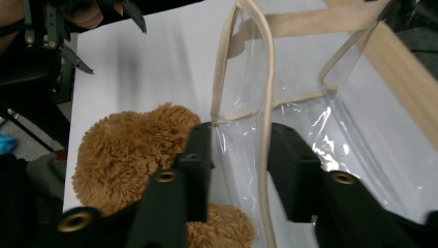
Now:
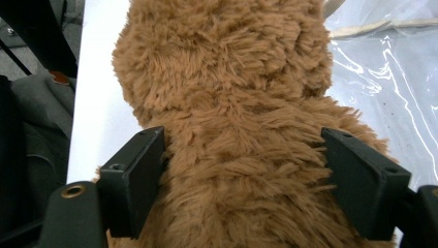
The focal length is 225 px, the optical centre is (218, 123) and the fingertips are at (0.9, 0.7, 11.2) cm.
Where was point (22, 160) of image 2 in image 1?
[33, 228]
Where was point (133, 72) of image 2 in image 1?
[79, 193]
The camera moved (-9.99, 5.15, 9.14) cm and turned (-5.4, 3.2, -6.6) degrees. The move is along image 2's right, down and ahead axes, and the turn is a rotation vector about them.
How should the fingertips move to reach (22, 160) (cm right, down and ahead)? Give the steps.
Match in image 1: (33, 228)
Lens distortion: small
Without the rotation = (33, 228) rotated by (5.4, -3.2, 6.6) degrees = (8, 185)
Disparity in y = 185 − 160 = 25 px
Pixels from centre = 185 − 123 = 62 px
Depth = (focal length × move down − pixels from centre × move ahead) / disparity = (225 × 5.15 − 62 × 9.14) / 25 = (1158.75 − 566.68) / 25 = 592.07 / 25 = 23.7 cm
Right of the camera ≈ -20.9 cm
Down from the camera ≈ 3.9 cm
Offset = (right, down, depth) − fingertips = (-20.9, 3.9, 23.7) − (0.9, 0.7, 11.2) = (-21.8, 3.2, 12.5) cm
Would closing now pinch that exact spot? no
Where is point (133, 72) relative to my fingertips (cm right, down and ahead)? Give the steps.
Match in image 1: (79, 193)
Lens distortion: small
Without the rotation = (79, 193) rotated by (5.4, -3.2, 6.6) degrees = (58, 155)
Disparity in y = 155 − 72 = 83 px
Pixels from centre = 155 − 123 = 32 px
Depth = (focal length × move down − pixels from centre × move ahead) / disparity = (225 × 5.15 − 32 × 9.14) / 83 = (1158.75 − 292.48) / 83 = 866.27 / 83 = 10.4 cm
Right of the camera = (x − centre x) × depth / focal length = (133 − 218) × 10.4 / 225 = -3.9 cm
Down from the camera = (y − centre y) × depth / focal length = (72 − 123) × 10.4 / 225 = -2.4 cm
Offset = (right, down, depth) − fingertips = (-3.9, -2.4, 10.4) − (0.9, 0.7, 11.2) = (-4.8, -3.1, -0.8) cm
Would closing now pinch that exact spot? no
